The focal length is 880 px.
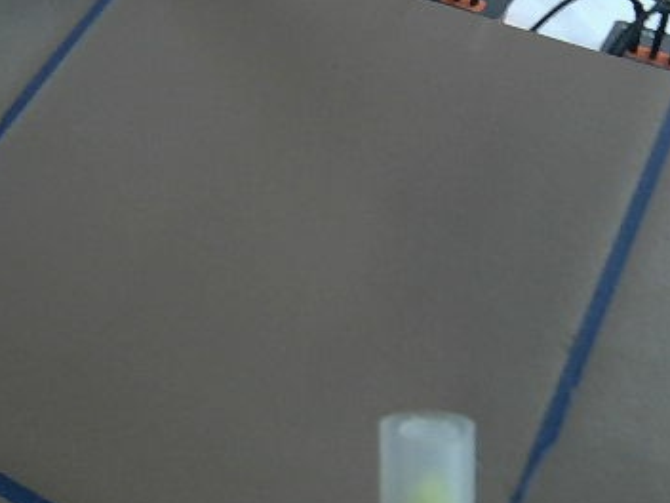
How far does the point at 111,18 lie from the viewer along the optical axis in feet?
2.074

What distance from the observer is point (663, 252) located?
50.2cm

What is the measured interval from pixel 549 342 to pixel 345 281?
0.120 m

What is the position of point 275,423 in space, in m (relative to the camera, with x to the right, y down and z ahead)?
(-0.032, 0.092, 0.479)

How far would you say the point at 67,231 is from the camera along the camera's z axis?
0.551 meters

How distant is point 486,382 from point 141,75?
1.032 ft

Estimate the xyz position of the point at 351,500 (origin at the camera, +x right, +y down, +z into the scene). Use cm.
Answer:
(0.8, 12.7, 45.6)

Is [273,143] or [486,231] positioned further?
[273,143]

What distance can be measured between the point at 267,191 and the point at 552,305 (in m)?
0.186

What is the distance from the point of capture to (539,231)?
517 mm

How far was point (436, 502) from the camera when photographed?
144 millimetres

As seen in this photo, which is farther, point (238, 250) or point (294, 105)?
point (294, 105)

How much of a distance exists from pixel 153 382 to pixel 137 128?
17.9cm

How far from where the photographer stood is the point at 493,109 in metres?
0.560

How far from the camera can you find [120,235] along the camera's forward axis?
545 millimetres

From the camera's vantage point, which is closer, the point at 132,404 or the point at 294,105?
the point at 132,404

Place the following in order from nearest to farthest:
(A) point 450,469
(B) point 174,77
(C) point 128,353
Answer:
1. (A) point 450,469
2. (C) point 128,353
3. (B) point 174,77

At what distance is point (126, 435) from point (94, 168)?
0.181 m

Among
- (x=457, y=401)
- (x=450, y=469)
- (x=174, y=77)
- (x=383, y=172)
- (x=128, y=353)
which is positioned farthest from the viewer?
(x=174, y=77)

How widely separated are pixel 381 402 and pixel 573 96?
0.236 m

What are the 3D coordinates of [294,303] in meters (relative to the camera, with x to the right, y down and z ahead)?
(-0.024, 0.030, 0.512)

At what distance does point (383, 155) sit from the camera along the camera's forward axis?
553mm

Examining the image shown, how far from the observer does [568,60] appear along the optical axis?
573 mm
